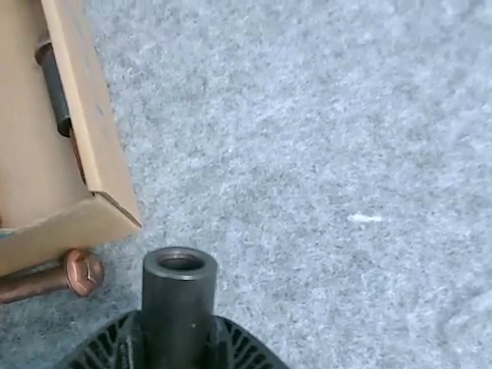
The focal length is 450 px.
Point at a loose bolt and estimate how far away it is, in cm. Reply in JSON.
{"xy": [20, 285], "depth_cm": 19.6}
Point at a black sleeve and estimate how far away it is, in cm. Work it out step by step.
Location: (180, 312)
Edge pixels: (144, 320), (213, 324)
Apparent span = √((213 - 144)² + (324 - 320)²) = 69 px
Physical span ≈ 1.8 cm
Depth = focal length × physical span / apparent span = 450 × 1.8 / 69 = 11.7 cm
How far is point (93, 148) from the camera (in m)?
0.16
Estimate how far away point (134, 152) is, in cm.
21.2
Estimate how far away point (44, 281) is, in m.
0.19
